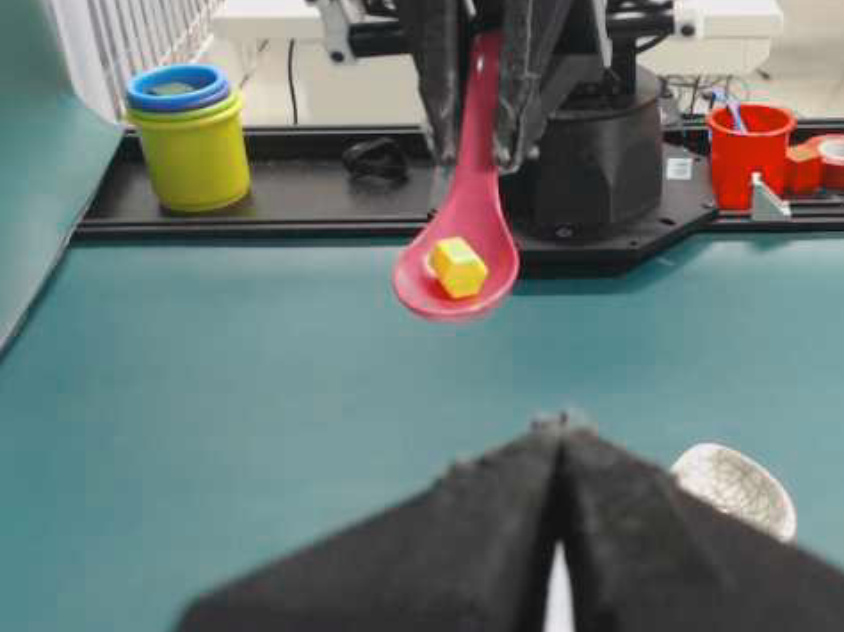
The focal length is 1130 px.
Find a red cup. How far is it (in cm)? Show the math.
Location: (748, 152)
Endpoints: (711, 157), (786, 157)
Size in the image = 786 − 711 = 75 px
Actual size ≈ 5.5 cm
Distance from the camera = focal length × actual size / size in the image = 1130 × 5.5 / 75 = 82.9 cm
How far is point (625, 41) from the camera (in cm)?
69.7
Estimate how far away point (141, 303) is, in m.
0.738
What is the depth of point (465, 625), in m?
0.064
